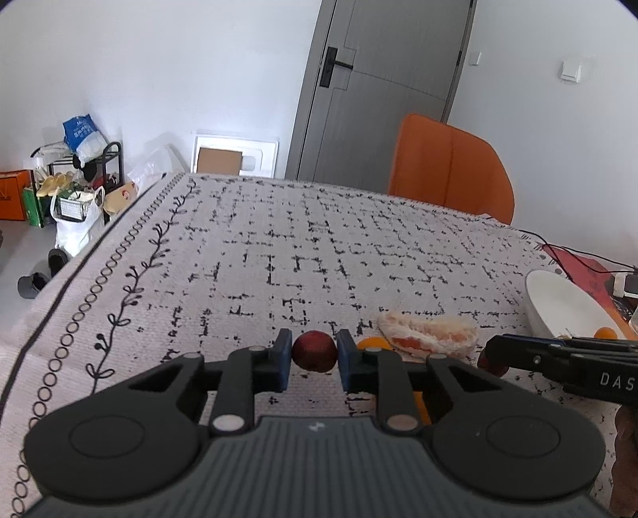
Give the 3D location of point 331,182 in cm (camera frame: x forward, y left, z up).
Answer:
(167.1, -9.1, 48.2)

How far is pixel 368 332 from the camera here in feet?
0.691

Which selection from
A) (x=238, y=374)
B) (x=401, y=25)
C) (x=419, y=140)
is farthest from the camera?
(x=401, y=25)

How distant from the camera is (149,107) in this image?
4.166 feet

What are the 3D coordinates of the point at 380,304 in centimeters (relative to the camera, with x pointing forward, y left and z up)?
(23.4, -5.2, -3.1)

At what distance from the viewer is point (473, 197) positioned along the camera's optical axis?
2.561 feet

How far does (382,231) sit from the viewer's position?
353mm

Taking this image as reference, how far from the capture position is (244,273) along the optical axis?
23.4 cm

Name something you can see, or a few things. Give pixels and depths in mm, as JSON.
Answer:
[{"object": "smooth dark red fruit", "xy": [314, 351], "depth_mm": 124}, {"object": "patterned tablecloth", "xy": [319, 247], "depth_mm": 292}, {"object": "orange chair", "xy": [451, 167], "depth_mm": 753}]

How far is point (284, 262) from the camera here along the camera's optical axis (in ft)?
0.845

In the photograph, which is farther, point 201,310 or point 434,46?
point 434,46

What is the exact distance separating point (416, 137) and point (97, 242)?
0.695 meters

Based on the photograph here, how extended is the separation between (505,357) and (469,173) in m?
0.774

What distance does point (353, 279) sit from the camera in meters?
0.254

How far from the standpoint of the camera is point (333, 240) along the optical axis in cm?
31.1

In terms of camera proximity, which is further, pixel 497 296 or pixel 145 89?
pixel 145 89

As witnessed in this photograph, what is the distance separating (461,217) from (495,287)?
22.1 centimetres

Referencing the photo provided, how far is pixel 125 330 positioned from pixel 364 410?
159 millimetres
